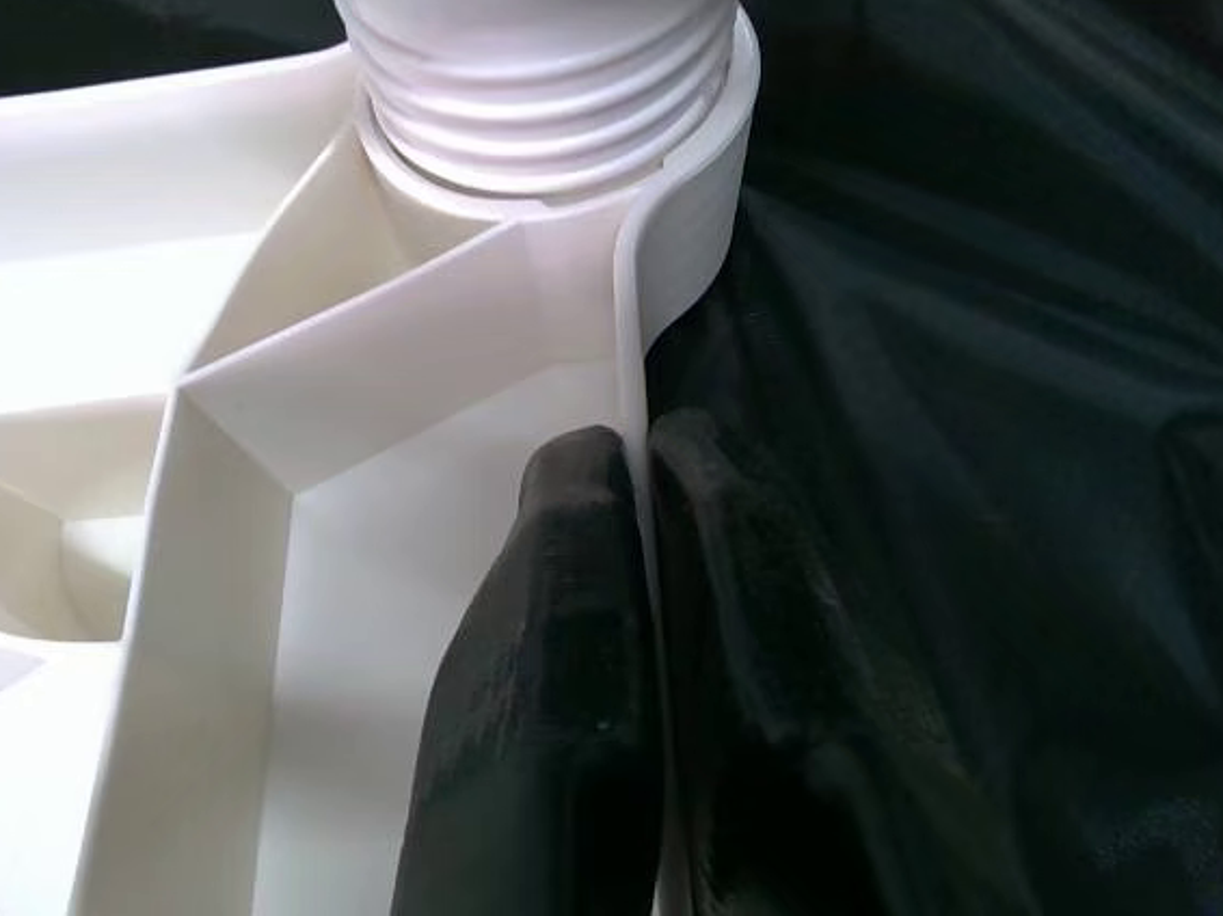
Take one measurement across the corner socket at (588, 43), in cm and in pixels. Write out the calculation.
Actual size ≈ 4.9 cm
Endpoints: (369, 106), (735, 2)
Apparent size = √((735 - 369)² + (106 - 2)²) = 380 px
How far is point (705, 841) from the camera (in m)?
0.063
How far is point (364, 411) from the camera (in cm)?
13.6
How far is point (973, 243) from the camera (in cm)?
15.0
